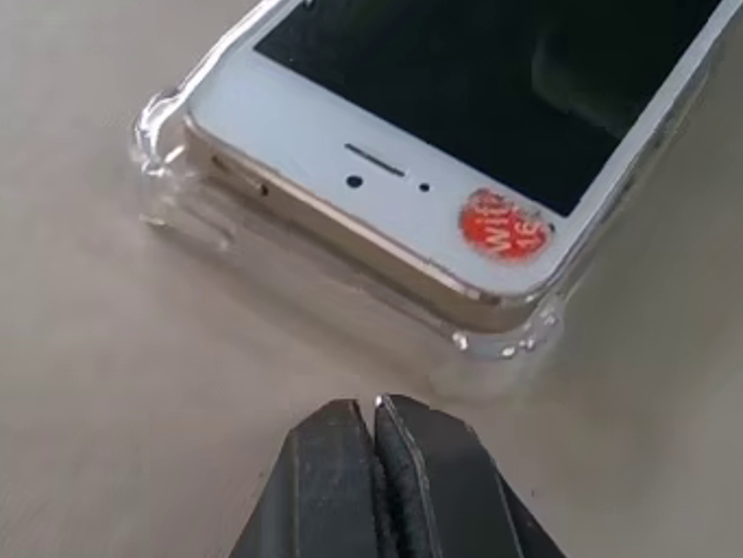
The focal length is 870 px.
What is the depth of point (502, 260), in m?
0.103
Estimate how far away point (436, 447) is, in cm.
8.5
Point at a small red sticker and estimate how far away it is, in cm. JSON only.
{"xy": [495, 223], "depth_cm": 10.6}
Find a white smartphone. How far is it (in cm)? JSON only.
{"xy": [452, 103], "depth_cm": 11.5}
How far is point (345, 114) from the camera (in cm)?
11.2
